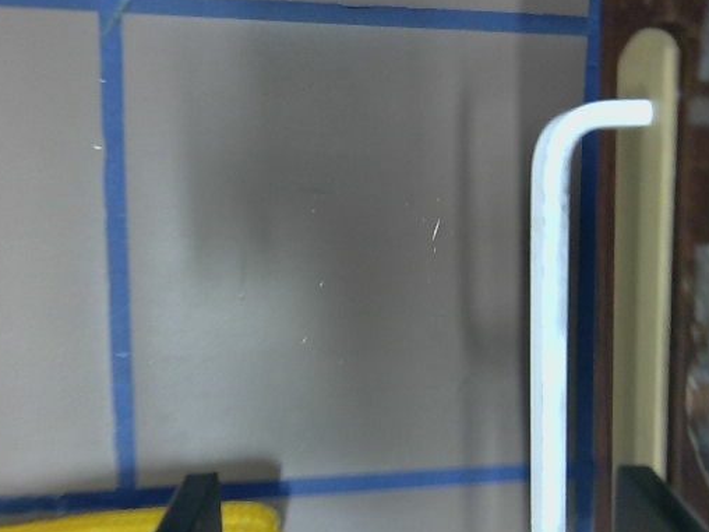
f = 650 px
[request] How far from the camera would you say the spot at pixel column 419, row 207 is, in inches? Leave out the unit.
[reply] 13.0
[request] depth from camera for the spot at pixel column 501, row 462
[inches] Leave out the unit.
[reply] 13.9
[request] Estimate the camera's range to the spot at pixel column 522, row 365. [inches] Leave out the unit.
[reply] 13.7
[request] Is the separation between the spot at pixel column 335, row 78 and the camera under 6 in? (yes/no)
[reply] no
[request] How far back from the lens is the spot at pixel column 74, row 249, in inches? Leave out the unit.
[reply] 12.1
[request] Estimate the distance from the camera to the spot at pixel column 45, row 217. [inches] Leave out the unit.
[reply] 12.0
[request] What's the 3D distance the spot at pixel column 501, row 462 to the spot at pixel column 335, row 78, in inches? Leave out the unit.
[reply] 8.7
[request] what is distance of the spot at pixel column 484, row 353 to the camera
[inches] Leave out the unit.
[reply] 13.5
